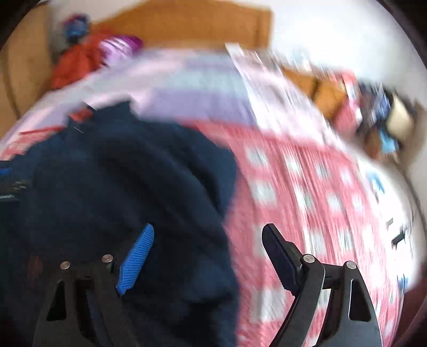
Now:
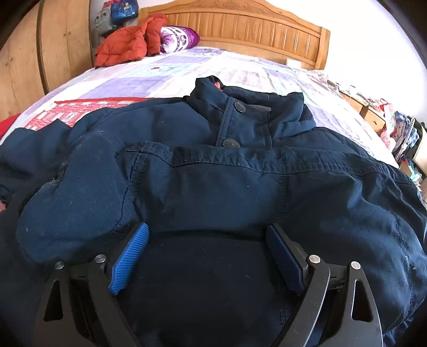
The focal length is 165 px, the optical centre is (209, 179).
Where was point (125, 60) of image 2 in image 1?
[72, 81]
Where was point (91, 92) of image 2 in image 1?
[39, 124]
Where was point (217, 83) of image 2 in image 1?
[81, 111]
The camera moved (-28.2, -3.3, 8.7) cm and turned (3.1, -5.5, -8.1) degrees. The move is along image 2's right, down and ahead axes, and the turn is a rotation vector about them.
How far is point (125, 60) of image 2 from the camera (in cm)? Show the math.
In image 1: (72, 81)
Lens distortion: too large to triangulate
Estimated depth ≈ 75.3 cm
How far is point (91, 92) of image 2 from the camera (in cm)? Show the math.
In image 1: (39, 124)
Lens distortion: too large to triangulate
Estimated depth ≈ 38.9 cm
